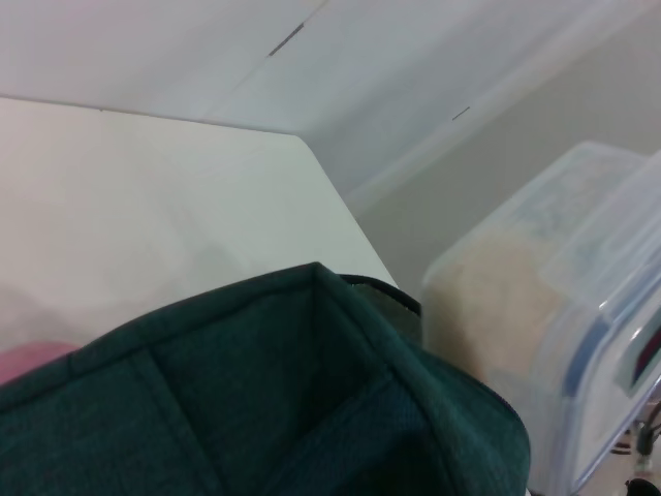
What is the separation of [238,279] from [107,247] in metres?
0.133

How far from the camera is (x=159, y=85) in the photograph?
1.740 ft

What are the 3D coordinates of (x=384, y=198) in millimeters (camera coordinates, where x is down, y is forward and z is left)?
(-129, 1565, -151)

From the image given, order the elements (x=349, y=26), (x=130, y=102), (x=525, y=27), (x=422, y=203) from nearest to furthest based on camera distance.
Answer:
(x=130, y=102)
(x=349, y=26)
(x=525, y=27)
(x=422, y=203)

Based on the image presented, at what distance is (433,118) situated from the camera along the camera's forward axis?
1130 mm

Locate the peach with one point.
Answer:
[26,363]

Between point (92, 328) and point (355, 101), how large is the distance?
534 mm

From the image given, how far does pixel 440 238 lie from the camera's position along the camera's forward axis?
1.552 metres

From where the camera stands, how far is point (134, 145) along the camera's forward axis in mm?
530

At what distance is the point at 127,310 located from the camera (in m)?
0.428

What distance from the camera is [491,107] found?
52.03 inches

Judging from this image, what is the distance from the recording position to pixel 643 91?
4.390ft

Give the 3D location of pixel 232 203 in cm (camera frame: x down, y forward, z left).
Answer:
(-4.6, 61.1, 8.9)

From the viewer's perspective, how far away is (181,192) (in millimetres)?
550

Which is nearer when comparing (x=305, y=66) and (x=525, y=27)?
(x=305, y=66)

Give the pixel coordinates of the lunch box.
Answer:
(547, 342)

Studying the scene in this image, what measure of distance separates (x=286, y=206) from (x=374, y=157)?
494 millimetres

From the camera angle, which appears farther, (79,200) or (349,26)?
(349,26)

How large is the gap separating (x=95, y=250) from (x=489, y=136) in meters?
1.190
